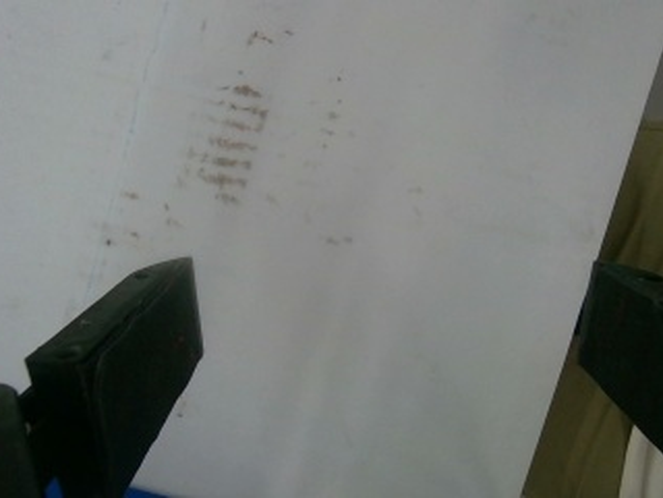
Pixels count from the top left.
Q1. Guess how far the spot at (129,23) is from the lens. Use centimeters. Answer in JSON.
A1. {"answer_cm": 27.4}

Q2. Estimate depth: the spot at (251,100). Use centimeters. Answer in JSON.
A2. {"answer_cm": 27.4}

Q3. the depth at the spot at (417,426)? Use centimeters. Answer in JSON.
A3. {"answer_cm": 27.9}

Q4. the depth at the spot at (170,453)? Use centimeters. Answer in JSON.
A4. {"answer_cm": 28.1}

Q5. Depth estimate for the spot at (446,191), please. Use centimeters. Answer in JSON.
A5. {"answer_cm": 27.4}

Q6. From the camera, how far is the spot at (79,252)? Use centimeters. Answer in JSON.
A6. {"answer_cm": 27.8}

